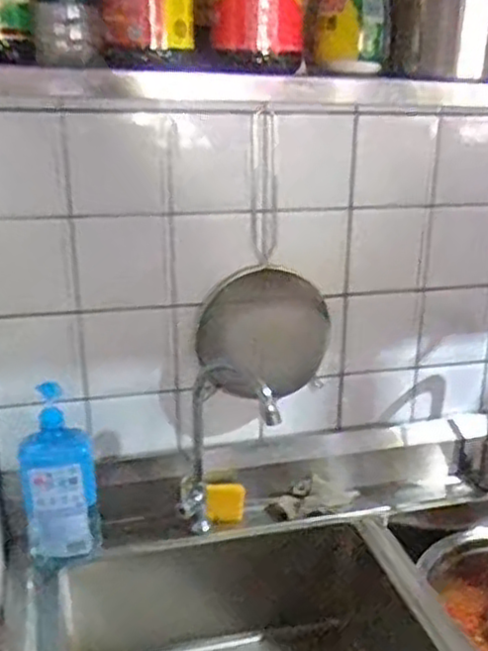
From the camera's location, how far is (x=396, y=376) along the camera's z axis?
137.0 cm

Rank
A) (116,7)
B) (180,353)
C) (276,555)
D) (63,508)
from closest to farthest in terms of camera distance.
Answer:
(116,7) < (63,508) < (180,353) < (276,555)

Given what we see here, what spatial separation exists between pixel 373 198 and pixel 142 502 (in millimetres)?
687

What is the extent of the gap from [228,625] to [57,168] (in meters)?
0.855

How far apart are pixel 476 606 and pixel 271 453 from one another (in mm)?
461

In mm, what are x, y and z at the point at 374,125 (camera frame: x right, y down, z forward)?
(221, -336, 1241)

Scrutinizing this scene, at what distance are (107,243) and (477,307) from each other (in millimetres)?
706

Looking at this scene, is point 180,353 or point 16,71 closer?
point 16,71

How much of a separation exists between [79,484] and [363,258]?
0.593 m

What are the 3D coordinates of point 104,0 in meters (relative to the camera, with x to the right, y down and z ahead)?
(-0.149, -0.349, 0.820)

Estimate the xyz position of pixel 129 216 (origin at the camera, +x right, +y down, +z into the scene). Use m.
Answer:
(-0.177, -0.168, 1.158)

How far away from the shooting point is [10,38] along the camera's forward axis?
0.827m

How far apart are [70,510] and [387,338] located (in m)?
0.629

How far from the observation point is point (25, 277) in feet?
3.790

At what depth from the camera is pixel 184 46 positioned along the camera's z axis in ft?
2.787

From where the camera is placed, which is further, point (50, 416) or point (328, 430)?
point (328, 430)

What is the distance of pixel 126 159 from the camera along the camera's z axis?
114.7 centimetres

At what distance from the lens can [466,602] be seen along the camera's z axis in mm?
1278

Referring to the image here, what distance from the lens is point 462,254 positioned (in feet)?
4.337

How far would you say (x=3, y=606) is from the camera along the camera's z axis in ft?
3.509

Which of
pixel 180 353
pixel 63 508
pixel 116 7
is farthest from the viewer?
pixel 180 353

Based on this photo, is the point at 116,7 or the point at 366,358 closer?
the point at 116,7

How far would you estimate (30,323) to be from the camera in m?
1.180
